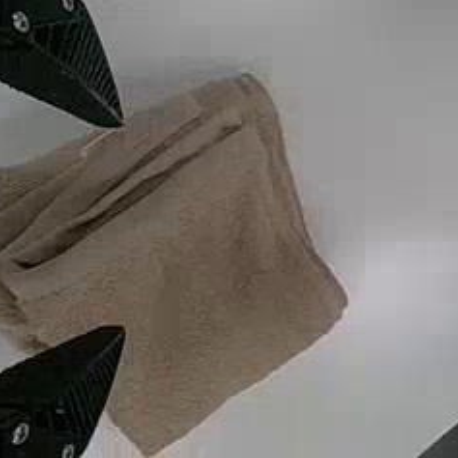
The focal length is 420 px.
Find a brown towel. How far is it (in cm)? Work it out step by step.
Pixel: (145, 238)
Opposite edges: (10, 337), (302, 219)
Span in the image = √((302 - 10)² + (337 - 219)²) = 315 px
Actual span ≈ 20.3 cm
Distance = focal length × actual span / span in the image = 420 × 20.3 / 315 = 27.1 cm
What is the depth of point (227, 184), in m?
0.282
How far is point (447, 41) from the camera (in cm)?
37.1
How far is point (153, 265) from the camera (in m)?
0.271
